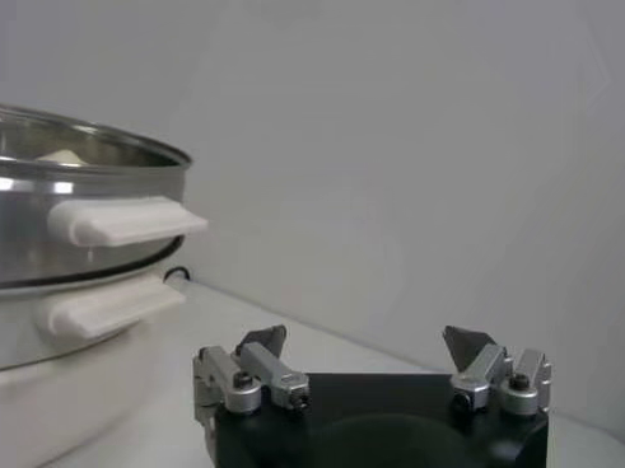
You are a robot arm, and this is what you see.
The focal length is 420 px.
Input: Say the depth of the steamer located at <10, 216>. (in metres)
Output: 0.236 m
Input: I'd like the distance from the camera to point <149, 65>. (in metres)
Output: 0.645 m
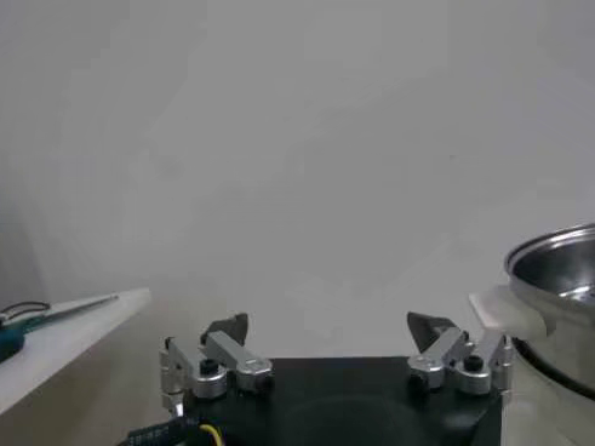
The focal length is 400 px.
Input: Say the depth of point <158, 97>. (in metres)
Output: 0.657 m
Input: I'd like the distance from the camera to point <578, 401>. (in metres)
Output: 0.280 m
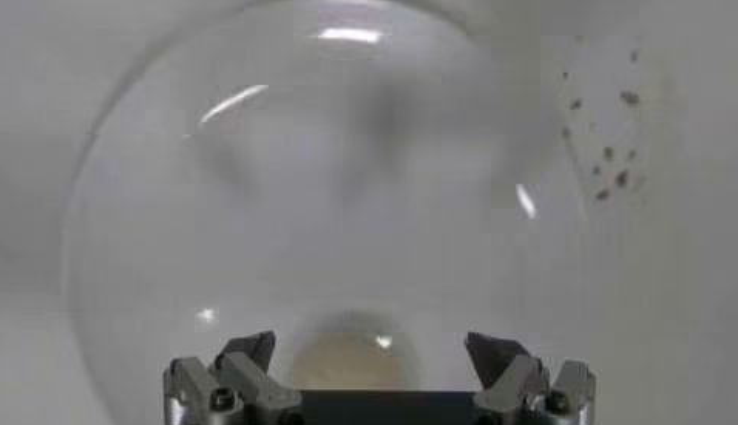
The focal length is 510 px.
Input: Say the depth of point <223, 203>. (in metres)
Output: 0.308 m
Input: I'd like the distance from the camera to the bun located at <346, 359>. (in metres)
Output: 0.323 m
